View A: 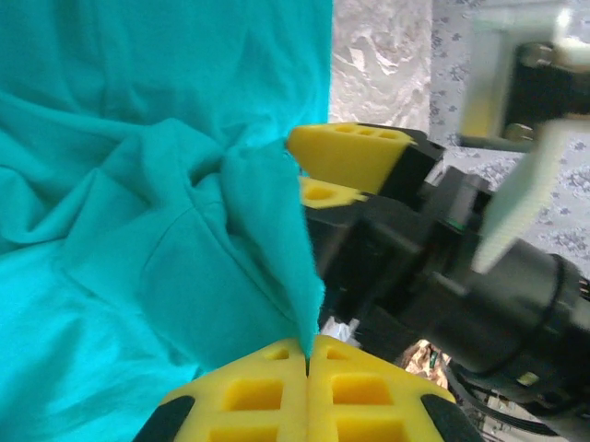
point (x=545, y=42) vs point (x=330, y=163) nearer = point (x=545, y=42)
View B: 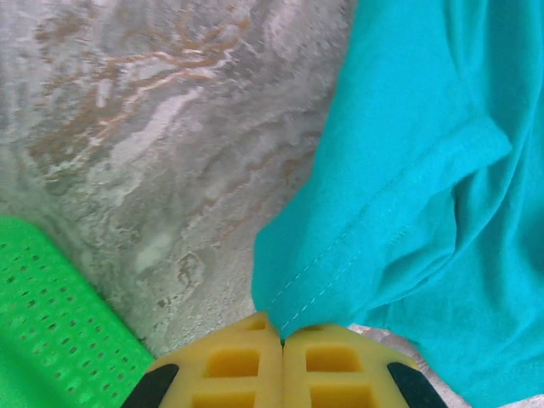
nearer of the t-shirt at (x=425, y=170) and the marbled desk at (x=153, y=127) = the t-shirt
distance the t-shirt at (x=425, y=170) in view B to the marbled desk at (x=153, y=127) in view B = 145 millimetres
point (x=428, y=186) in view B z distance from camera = 151 millimetres
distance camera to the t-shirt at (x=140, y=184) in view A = 165 millimetres
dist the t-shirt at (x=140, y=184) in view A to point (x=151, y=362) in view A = 100 millimetres
